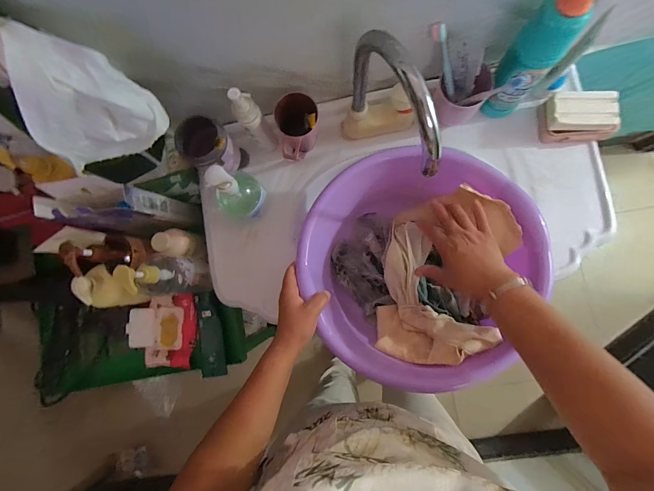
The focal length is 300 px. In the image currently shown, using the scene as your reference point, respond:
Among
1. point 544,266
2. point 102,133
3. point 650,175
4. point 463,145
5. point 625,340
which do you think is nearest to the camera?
point 102,133

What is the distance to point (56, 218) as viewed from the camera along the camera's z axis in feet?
1.60

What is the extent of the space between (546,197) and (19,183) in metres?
0.98

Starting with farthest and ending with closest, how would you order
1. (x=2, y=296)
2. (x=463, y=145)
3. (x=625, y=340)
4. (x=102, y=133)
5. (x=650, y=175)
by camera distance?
(x=650, y=175)
(x=625, y=340)
(x=2, y=296)
(x=463, y=145)
(x=102, y=133)

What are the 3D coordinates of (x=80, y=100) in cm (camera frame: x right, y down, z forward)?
(-25.4, -14.9, 31.1)

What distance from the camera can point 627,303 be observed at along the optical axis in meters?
1.27

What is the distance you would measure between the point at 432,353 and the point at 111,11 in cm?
62.6

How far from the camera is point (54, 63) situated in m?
0.29

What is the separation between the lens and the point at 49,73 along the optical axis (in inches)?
11.15

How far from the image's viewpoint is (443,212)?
46.2 cm

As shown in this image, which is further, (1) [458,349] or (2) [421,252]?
(2) [421,252]

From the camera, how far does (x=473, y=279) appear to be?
0.40 m

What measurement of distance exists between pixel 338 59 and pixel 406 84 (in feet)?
0.70

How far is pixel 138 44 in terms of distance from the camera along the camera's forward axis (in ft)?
1.37

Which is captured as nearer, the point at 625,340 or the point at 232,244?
the point at 232,244

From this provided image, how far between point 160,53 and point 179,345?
57.2 centimetres

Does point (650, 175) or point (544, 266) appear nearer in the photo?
point (544, 266)

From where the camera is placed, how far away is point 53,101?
0.30 m

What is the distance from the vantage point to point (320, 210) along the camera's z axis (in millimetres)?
483

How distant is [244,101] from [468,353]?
511mm

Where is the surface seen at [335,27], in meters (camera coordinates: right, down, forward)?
(0.013, -0.314, 0.433)

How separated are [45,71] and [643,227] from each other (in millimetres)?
1829

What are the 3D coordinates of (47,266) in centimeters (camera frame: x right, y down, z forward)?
(-68.0, 5.0, 73.3)
